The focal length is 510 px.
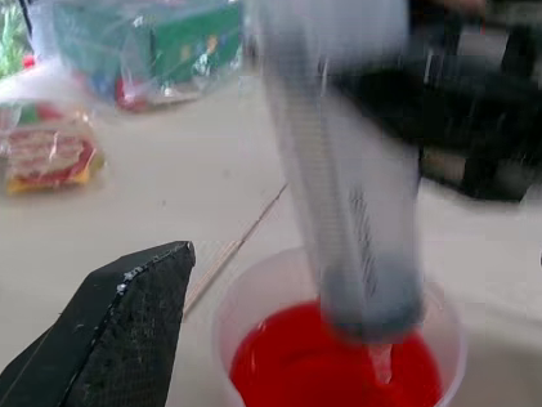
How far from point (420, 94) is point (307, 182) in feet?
0.126

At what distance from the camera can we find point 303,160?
0.138 meters

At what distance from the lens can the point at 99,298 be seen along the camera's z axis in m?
0.073

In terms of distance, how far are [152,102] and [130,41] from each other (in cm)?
6.1

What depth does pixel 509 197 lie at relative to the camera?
161 mm

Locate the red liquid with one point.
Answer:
(295, 380)

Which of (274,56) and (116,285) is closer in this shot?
(116,285)

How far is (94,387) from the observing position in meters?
0.064

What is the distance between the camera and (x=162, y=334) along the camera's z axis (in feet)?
0.283

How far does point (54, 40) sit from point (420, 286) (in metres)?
0.511

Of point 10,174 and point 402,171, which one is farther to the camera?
point 10,174

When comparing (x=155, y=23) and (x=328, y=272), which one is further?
(x=155, y=23)

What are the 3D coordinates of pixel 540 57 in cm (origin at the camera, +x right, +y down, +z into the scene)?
(8.3, -4.6, 15.1)

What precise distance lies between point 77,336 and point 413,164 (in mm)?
104

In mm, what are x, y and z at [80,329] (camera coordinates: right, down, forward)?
(-25, 16, 68)

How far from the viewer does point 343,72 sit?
0.122 m

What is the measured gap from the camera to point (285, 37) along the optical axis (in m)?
0.120

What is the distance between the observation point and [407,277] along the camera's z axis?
0.539 feet
